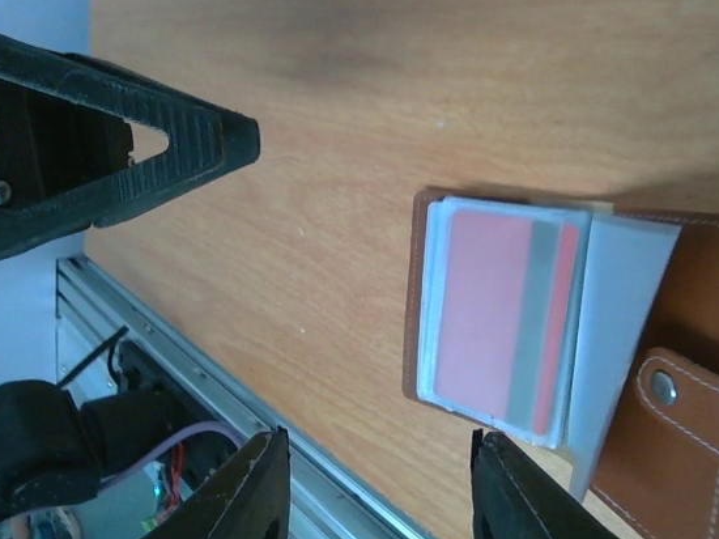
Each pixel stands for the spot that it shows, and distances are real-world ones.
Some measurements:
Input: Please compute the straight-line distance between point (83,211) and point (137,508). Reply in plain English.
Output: Around 0.484 m.
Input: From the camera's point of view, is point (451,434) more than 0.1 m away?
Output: yes
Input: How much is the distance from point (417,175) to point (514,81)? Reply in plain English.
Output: Best guess: 0.062 m.
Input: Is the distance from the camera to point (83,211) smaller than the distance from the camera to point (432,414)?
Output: yes
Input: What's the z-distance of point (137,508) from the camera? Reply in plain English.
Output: Its depth is about 0.531 m.
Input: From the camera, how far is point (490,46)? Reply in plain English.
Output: 0.215 m.
